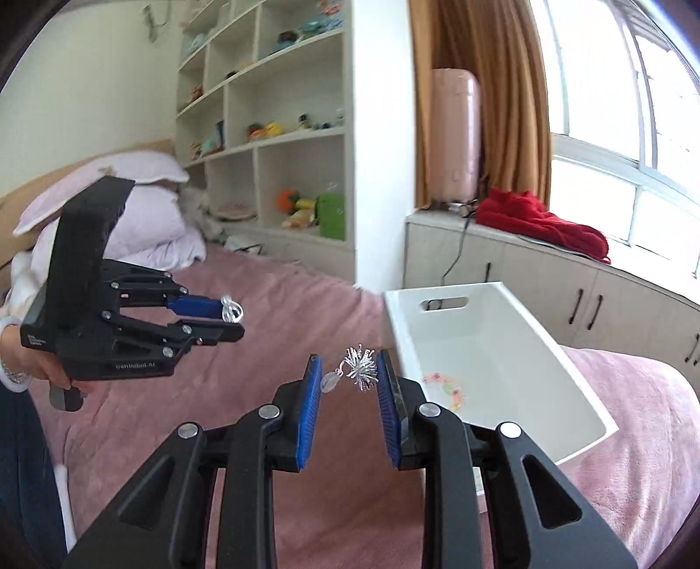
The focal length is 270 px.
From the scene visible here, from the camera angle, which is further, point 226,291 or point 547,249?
point 547,249

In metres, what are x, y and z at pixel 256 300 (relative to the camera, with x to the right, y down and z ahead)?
(-0.203, 0.022, 0.559)

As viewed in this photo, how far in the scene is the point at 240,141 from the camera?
852 millimetres

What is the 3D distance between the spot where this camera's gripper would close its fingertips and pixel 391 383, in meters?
0.037

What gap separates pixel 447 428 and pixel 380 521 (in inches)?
8.21

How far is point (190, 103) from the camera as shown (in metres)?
0.891

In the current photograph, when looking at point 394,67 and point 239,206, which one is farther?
point 239,206

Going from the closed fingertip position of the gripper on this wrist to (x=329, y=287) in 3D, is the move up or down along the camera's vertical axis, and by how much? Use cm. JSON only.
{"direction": "up", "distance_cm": 4.5}

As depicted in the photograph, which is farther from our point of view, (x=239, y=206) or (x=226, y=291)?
(x=239, y=206)

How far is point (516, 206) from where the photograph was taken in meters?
0.802

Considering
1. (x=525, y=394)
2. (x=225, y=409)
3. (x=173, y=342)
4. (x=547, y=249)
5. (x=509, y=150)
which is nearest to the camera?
(x=173, y=342)

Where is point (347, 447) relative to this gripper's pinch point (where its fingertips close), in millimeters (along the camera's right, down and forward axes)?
(-4, 137, 134)

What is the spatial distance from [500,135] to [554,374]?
107.5cm

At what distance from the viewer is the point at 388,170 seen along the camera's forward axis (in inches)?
28.82

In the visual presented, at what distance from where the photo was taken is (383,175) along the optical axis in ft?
2.344

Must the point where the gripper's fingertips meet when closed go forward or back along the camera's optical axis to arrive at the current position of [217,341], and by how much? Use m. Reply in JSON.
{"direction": "forward", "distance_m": 0.053}

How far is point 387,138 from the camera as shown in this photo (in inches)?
26.82

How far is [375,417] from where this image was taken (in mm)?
300

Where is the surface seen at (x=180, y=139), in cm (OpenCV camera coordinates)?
(-87.9, -78.6, 103.1)

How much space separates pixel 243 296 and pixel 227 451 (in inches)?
21.87

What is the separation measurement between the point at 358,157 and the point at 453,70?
26.96 inches

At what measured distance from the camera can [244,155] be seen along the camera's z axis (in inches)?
37.63

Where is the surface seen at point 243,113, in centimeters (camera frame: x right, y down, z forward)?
(-40.8, -68.2, 80.8)

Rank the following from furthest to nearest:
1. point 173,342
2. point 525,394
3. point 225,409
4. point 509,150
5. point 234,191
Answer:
point 234,191
point 509,150
point 225,409
point 525,394
point 173,342

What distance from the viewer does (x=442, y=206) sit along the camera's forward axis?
1078 millimetres

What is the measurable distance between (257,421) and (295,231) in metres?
0.782

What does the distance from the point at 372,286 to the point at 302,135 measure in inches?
19.38
